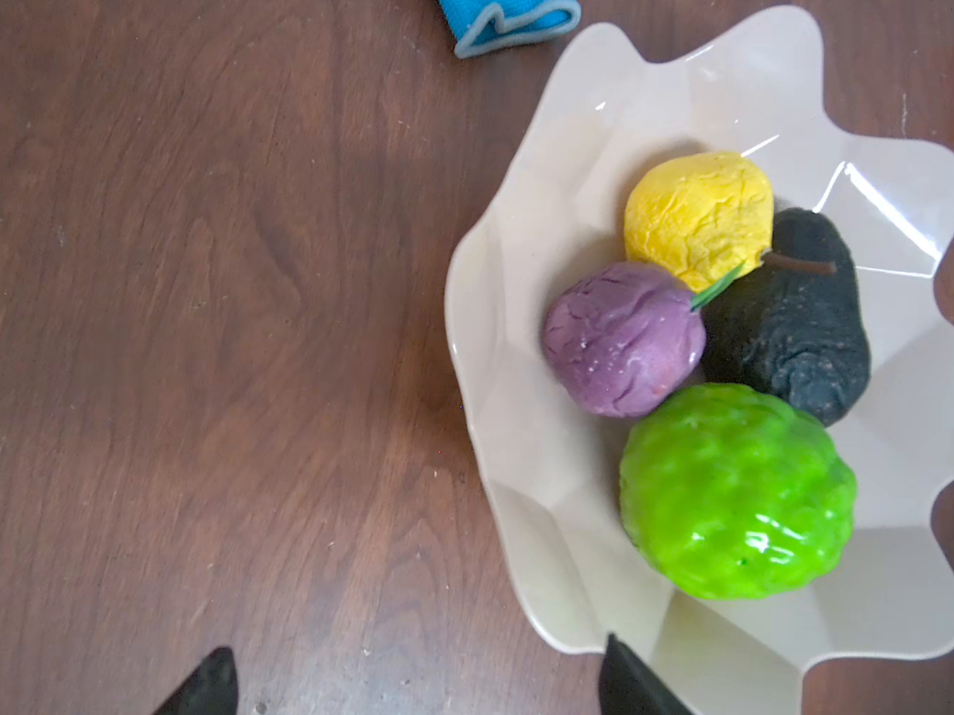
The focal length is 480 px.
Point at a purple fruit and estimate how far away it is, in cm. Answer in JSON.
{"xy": [620, 348], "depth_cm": 17.5}
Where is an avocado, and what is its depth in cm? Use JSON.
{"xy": [797, 338], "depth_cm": 19.4}
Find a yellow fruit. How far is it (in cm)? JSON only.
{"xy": [698, 216], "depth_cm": 18.7}
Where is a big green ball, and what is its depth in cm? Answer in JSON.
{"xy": [738, 491], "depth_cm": 16.2}
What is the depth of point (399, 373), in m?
0.210
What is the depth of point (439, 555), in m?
0.209
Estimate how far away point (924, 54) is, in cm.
31.9
